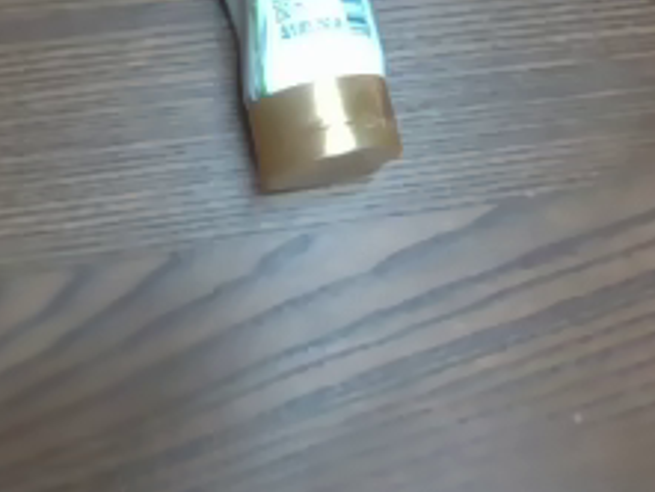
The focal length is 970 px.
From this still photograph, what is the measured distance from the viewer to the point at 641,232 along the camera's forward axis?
36.4 centimetres

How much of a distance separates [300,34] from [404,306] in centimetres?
10.8

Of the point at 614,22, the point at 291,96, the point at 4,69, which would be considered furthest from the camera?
the point at 614,22

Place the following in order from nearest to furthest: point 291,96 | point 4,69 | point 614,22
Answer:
point 291,96
point 4,69
point 614,22

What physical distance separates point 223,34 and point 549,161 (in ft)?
0.426

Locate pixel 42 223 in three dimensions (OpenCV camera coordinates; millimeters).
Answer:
(-100, -8, 337)

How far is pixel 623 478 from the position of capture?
14.11 inches

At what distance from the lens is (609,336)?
1.182ft

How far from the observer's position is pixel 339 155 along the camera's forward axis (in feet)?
1.007

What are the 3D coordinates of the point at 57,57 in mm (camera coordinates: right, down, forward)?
(-97, -68, 340)

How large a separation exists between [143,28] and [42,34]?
36 mm

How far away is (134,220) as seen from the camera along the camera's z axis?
1.119 ft

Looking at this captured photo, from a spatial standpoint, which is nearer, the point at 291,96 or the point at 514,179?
the point at 291,96

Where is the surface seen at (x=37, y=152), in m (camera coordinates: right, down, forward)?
(-0.103, -0.033, 0.338)

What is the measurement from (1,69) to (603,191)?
225 millimetres

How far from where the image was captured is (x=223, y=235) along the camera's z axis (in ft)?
1.131

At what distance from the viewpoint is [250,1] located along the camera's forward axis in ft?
1.007

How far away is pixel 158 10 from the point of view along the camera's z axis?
1.134 feet

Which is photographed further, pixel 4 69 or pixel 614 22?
pixel 614 22

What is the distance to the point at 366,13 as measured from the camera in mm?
317

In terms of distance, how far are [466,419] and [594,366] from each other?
52mm

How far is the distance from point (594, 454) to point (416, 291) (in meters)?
0.089
